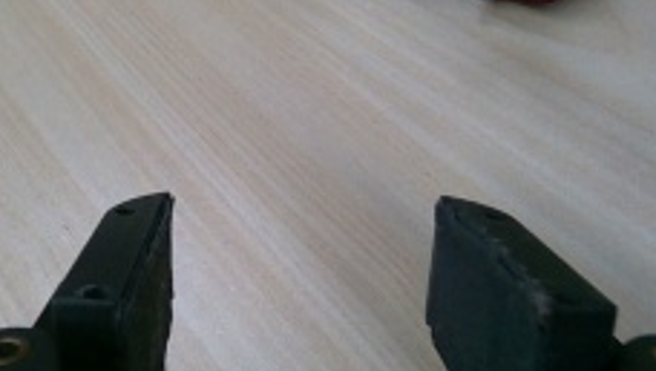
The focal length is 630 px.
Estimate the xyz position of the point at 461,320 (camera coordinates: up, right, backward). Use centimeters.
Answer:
(-1.9, 1.9, -9.3)

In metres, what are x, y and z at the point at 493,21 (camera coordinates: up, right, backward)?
(0.045, 0.044, -0.178)

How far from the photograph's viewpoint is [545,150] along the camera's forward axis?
0.540 feet

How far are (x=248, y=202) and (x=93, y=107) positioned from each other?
6.8 cm

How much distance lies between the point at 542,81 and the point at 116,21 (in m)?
0.138

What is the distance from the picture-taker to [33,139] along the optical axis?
20.4 cm

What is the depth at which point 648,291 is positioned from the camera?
5.90 inches

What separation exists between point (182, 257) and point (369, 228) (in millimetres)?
55

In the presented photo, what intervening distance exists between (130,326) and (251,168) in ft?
0.377

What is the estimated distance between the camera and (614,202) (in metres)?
0.157

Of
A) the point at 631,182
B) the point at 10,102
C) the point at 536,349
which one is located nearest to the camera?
the point at 536,349

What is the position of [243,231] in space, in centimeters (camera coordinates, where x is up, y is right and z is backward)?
(-1.3, -2.4, -17.6)

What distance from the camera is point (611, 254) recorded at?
0.505 feet

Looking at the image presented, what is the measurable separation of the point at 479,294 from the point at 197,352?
0.338ft

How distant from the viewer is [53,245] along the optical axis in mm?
190

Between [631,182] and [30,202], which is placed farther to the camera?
[30,202]

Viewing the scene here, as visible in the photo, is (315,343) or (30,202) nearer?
(315,343)

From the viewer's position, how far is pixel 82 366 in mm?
67

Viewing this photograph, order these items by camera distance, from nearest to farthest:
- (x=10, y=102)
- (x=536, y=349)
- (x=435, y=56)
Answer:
(x=536, y=349)
(x=435, y=56)
(x=10, y=102)

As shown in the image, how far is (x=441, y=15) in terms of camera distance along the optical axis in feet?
0.599

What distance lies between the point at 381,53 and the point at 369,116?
0.064ft

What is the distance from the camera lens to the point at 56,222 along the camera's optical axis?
7.56 inches

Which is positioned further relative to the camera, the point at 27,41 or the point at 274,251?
the point at 27,41
